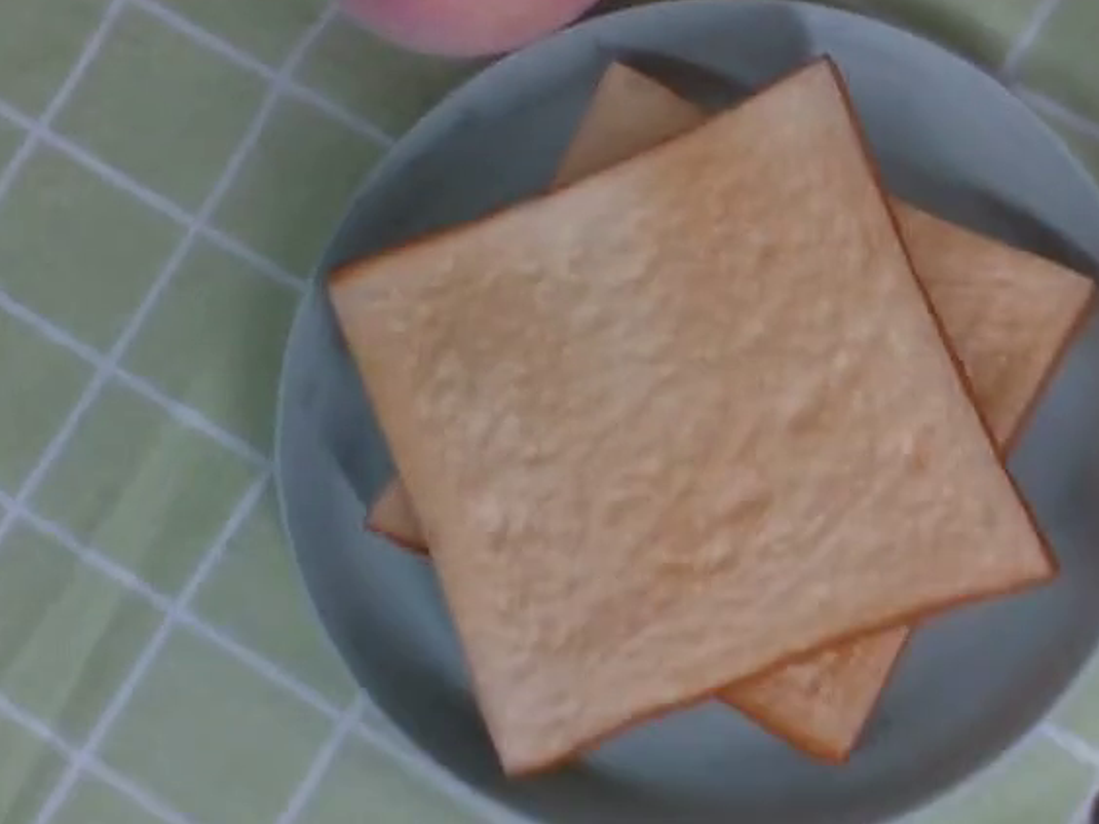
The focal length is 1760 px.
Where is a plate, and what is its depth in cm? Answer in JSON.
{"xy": [688, 787], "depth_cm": 37.6}
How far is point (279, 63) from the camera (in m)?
0.422
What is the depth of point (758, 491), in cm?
35.0
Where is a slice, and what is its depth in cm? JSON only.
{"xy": [716, 495], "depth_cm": 35.2}
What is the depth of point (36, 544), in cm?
41.6
